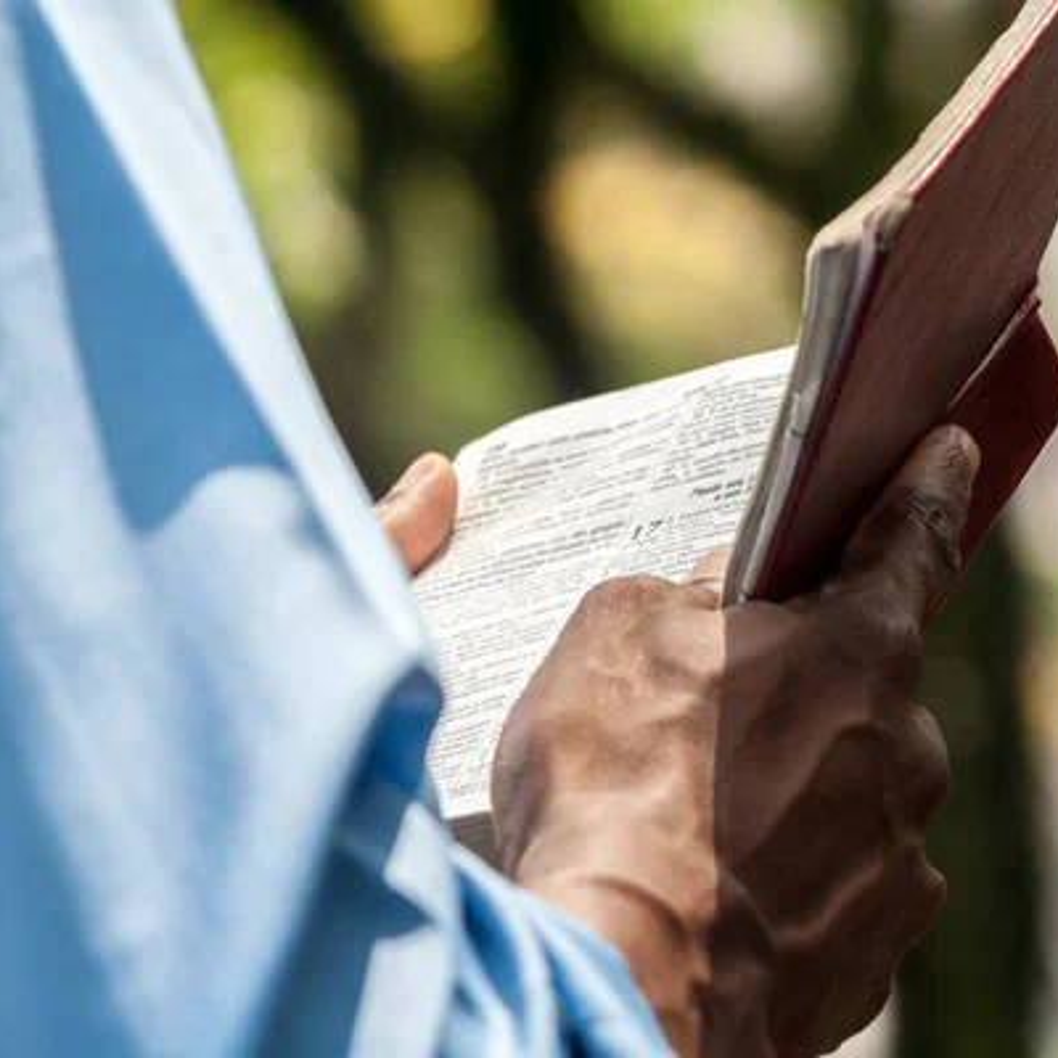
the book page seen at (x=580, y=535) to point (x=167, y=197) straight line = 28.1 centimetres
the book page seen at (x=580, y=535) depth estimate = 99.9 centimetres
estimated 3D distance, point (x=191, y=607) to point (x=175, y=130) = 11.2 centimetres
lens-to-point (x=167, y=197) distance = 74.2 centimetres
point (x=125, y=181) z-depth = 73.9 centimetres
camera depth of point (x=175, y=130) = 76.0 centimetres
